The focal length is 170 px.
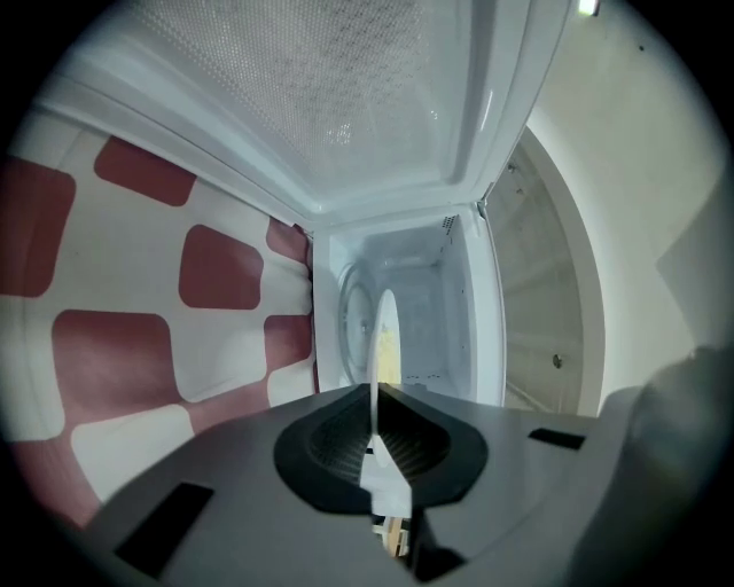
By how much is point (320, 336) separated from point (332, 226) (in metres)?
0.153

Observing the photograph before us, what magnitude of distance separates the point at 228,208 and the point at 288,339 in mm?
163

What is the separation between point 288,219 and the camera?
0.194 metres

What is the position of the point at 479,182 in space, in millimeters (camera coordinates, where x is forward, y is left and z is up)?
(139, -113, 118)

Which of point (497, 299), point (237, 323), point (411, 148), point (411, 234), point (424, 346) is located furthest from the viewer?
point (424, 346)

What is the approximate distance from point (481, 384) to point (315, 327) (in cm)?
22.1

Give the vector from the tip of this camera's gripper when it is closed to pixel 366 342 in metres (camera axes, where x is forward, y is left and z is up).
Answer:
(0.233, 0.014, -0.037)

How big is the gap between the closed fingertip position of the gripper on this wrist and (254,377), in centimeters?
13.2

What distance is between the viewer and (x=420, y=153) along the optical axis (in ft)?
0.385

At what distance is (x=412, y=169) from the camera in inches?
5.39

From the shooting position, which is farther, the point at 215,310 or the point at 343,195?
the point at 343,195

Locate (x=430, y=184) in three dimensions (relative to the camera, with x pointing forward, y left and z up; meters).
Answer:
(0.153, -0.063, 0.117)

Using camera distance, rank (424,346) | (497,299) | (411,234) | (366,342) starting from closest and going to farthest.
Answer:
(497,299) < (411,234) < (366,342) < (424,346)

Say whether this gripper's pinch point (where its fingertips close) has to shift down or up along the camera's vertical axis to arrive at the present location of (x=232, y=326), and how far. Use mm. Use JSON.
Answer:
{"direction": "up", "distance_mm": 27}

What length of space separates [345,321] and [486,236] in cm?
22.4

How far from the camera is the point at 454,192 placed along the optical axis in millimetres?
160

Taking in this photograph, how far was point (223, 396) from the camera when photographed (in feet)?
0.359

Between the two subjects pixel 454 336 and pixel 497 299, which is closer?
pixel 497 299

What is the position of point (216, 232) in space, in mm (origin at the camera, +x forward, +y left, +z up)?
(119, 137, 59)

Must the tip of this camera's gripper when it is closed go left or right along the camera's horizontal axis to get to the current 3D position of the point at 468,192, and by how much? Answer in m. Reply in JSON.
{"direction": "right", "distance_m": 0.101}

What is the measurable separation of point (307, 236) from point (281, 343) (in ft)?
0.536

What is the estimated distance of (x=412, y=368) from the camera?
429 mm

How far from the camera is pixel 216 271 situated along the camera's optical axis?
0.396 feet

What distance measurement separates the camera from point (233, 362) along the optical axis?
128 mm

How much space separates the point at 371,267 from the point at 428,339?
0.238 metres

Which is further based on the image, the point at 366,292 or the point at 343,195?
the point at 366,292

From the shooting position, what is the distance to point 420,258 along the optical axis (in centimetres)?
40.5
